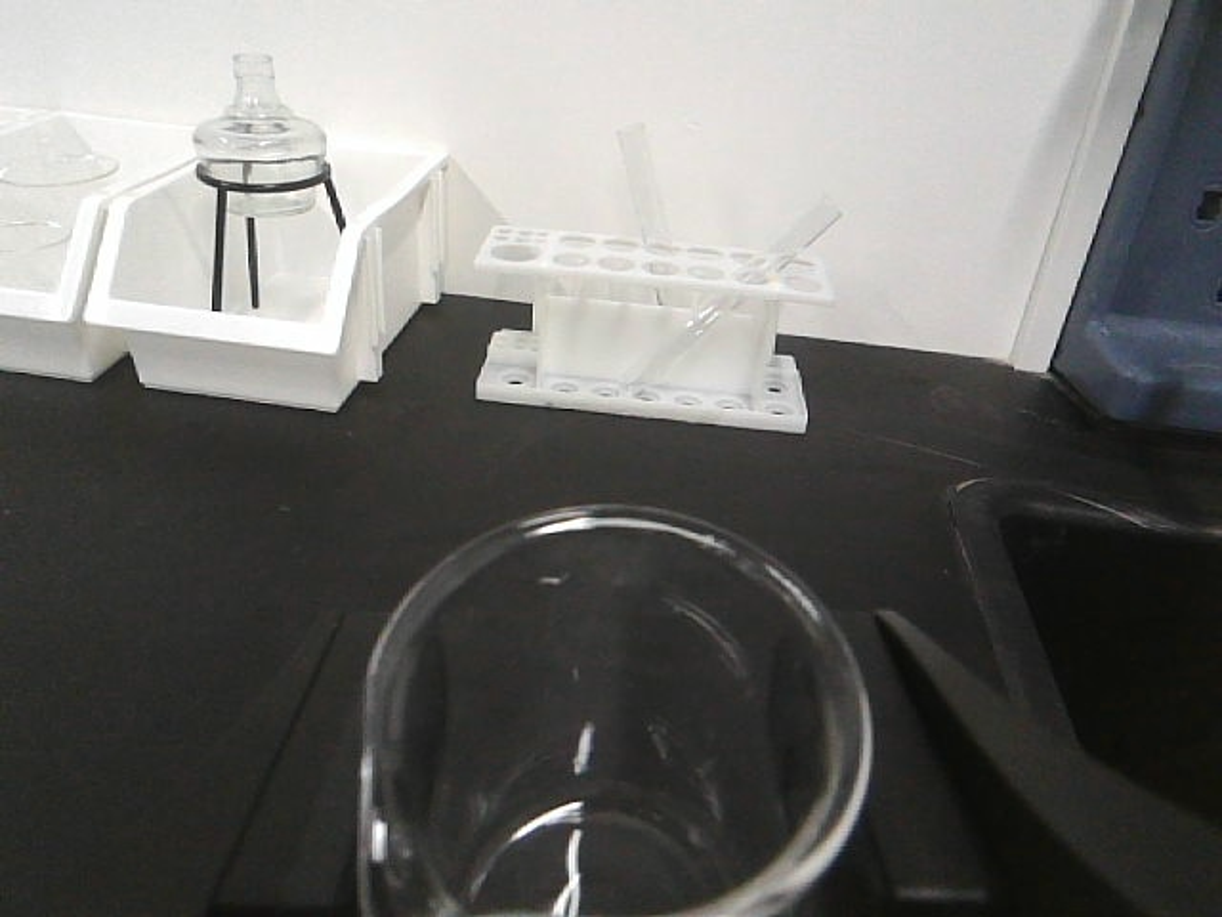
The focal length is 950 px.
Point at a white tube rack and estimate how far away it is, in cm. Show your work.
Location: (621, 304)
Endpoints: (640, 414), (658, 243)
Size in pixels = sqrt((658 - 640)**2 + (414 - 243)**2) = 172 px
Physical size ~ 11.2 cm
Distance from the camera = focal length * physical size / size in pixels = 950 * 11.2 / 172 = 61.9 cm
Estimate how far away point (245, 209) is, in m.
0.581
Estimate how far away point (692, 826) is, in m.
0.129
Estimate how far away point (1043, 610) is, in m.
0.591
